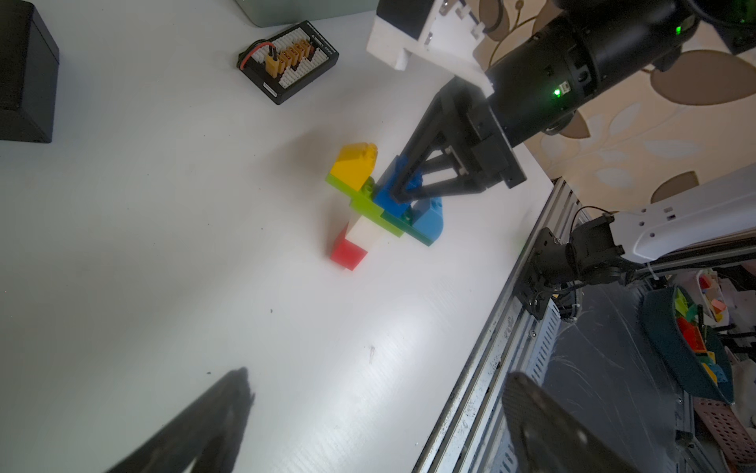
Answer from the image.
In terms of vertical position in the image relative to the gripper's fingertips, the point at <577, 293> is further up.
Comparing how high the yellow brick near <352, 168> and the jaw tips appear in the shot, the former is higher.
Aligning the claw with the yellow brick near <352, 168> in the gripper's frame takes 2.2 cm to the left and 3.0 cm up.
